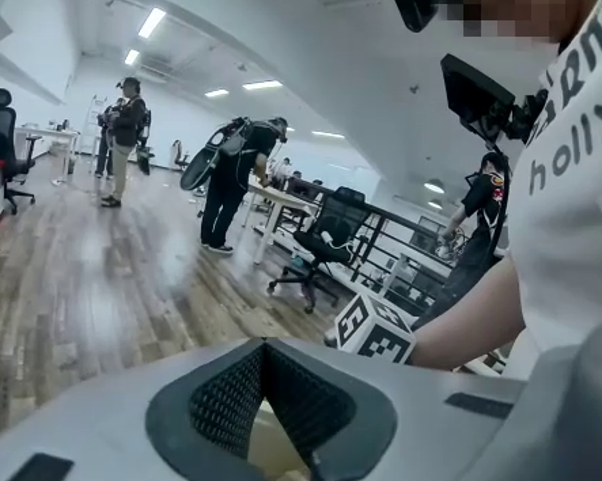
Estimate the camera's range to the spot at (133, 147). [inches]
70.9 inches
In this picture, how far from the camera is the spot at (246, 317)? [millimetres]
1310 millimetres
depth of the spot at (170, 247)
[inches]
65.7 inches
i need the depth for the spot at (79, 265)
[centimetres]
88.3 centimetres
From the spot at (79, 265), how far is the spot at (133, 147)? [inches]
65.4 inches
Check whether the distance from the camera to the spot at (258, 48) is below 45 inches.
no
